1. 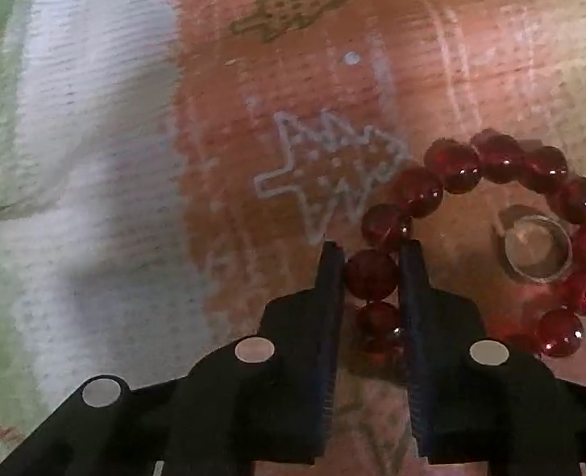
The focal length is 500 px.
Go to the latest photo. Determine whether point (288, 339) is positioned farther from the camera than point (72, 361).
no
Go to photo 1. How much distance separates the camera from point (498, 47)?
125mm
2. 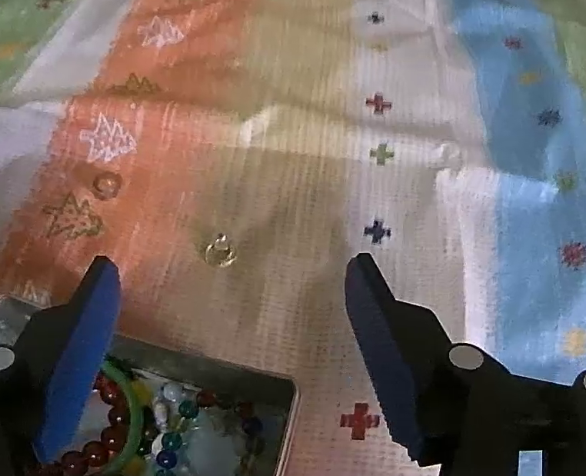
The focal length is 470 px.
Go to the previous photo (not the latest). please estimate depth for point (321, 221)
134mm
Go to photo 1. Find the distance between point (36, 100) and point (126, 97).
40mm
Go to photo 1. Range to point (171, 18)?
156mm
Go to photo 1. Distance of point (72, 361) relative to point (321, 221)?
86mm
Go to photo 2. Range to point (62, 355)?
78mm
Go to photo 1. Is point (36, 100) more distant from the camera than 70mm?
yes
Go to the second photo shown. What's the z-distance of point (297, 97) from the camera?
337mm
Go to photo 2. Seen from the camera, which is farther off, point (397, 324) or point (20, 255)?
point (20, 255)
